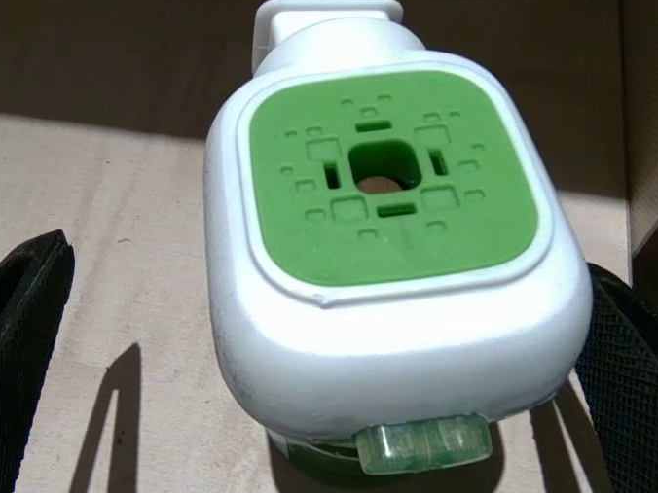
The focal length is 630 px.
**Question:** How far into the scene is point (5, 54), counting from the camera?
Options: 0.155 m | 0.218 m | 0.111 m | 0.079 m
**Answer:** 0.218 m

**Question:** depth check: point (411, 96) vs point (585, 452), which is farther
Options: point (411, 96) | point (585, 452)
**Answer:** point (585, 452)

**Question:** What margin of depth does point (212, 55) have over point (385, 187)?
Options: 0.182 m | 0.121 m
**Answer:** 0.121 m

**Question:** which of point (271, 286) and point (511, 9) does the camera see from farther away
Options: point (271, 286) | point (511, 9)
**Answer:** point (511, 9)

**Question:** Compute the norm of the vector from point (511, 9) to point (585, 452).
Options: 0.017 m | 0.155 m | 0.035 m | 0.074 m
**Answer:** 0.155 m

